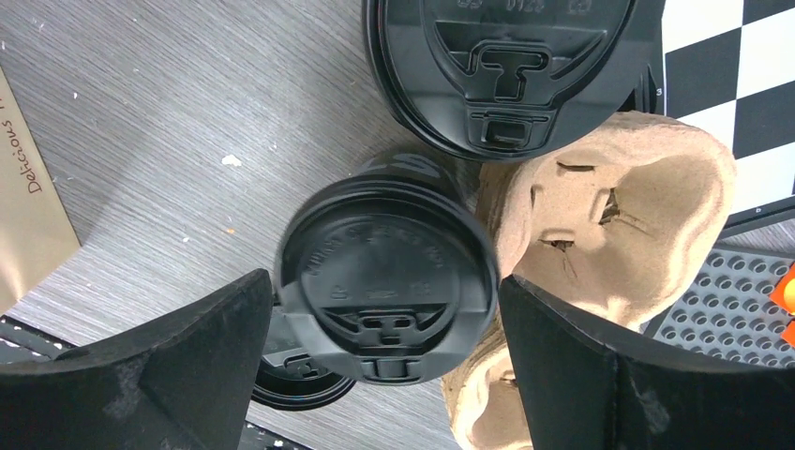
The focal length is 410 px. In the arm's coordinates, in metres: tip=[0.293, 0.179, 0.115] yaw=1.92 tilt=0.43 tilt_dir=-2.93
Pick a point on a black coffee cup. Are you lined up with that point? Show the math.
Black coffee cup: pixel (387, 278)
Spot straight below the gripper: (384, 279)
Gap right in the picture ≈ 0.001 m
Gap up in the picture ≈ 0.008 m
Picture right, in the arm's axes = (cos(yaw), sin(yaw)) = (cos(1.92), sin(1.92)) = (-0.342, 0.940)
Picture up, in the arm's axes = (-sin(yaw), cos(yaw)) = (-0.940, -0.342)
Move = gap right * picture right + gap up * picture up = 0.001 * (-0.342, 0.940) + 0.008 * (-0.940, -0.342) = (-0.008, -0.002) m
Goal = tip + move = (0.293, 0.179) + (-0.008, -0.002) = (0.285, 0.177) m
Distance to move = sqrt((-0.008)^2 + (-0.002)^2) = 0.008 m
Lined up (within 0.02 m)? 0.008 < 0.02, so yes
